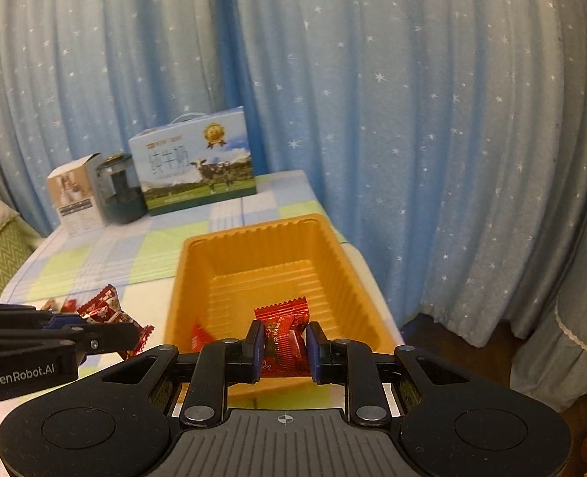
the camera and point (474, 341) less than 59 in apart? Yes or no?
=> Yes.
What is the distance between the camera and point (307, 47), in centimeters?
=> The depth is 66.8 cm.
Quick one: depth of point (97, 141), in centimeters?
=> Close to 88.1 cm.
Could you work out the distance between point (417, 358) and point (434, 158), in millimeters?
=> Close to 878 mm.
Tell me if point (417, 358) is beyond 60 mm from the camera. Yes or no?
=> Yes.
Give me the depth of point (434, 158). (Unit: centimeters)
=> I'd say 81.2 cm.
